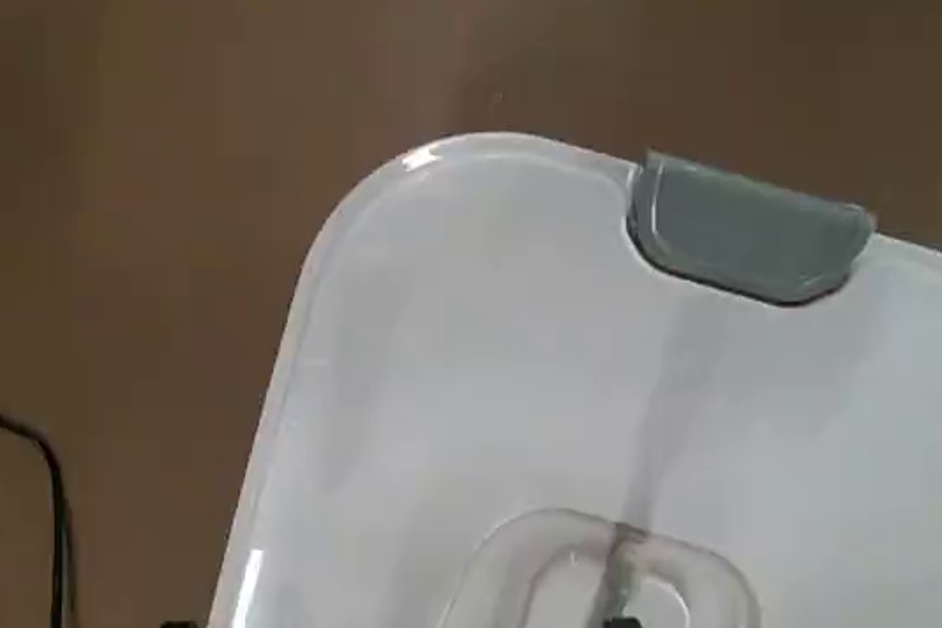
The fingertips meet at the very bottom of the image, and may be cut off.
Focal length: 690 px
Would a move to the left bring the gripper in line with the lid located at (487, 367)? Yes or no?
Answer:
No.
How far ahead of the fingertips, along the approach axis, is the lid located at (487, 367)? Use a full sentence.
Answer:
To be level with the lid located at (487, 367), the gripper must still advance 2.1in.
